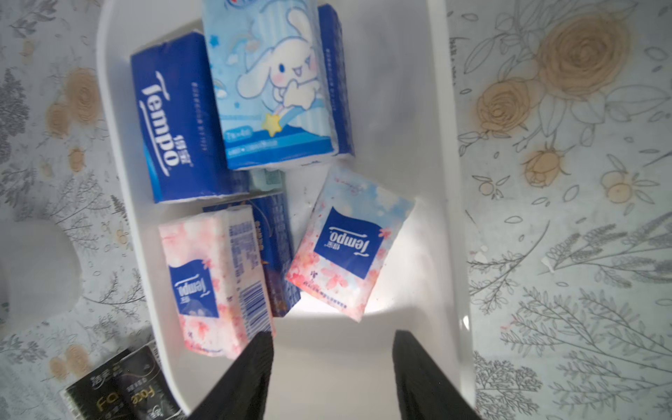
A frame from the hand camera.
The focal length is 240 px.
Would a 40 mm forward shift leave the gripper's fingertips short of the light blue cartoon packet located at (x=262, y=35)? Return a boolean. true
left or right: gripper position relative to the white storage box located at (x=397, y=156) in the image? left
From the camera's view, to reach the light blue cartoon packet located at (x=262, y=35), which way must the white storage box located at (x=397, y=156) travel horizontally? left
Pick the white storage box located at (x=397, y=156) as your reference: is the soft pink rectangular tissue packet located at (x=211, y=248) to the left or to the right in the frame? left
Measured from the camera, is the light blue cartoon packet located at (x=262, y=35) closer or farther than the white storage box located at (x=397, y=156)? closer
